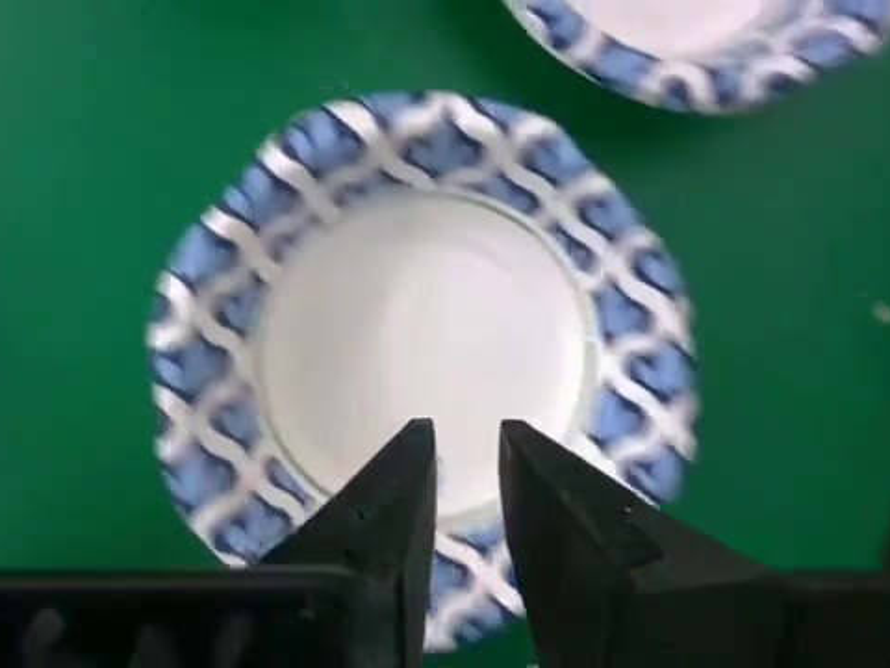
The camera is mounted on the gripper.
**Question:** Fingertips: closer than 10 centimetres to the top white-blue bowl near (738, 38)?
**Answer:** No

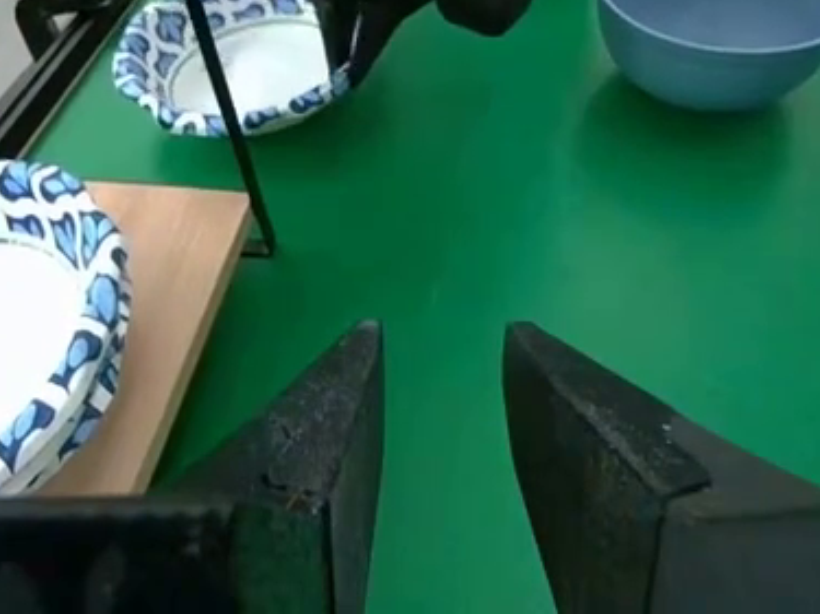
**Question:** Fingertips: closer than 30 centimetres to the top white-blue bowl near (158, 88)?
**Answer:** No

